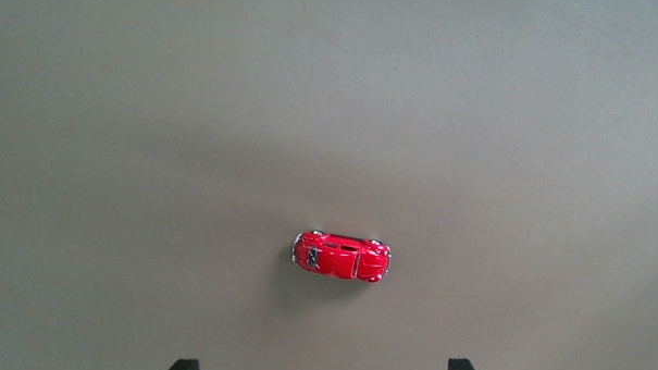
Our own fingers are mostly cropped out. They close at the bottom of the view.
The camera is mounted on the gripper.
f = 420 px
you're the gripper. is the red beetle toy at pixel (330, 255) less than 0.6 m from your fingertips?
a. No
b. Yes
b

